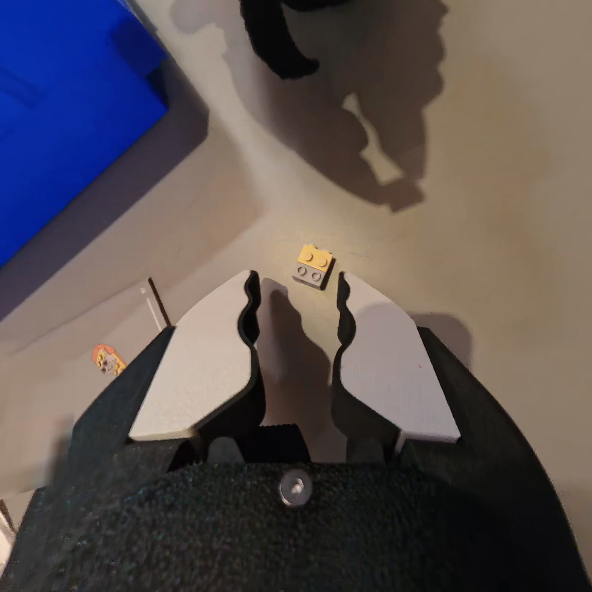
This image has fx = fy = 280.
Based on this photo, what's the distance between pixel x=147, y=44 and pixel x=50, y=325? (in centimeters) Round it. about 17 centimeters
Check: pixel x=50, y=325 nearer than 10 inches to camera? yes
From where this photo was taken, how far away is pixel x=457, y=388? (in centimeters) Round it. about 7 centimeters
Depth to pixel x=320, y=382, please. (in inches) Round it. about 6 inches
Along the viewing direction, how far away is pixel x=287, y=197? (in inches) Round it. about 6 inches
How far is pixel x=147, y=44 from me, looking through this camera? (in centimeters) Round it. about 13 centimeters
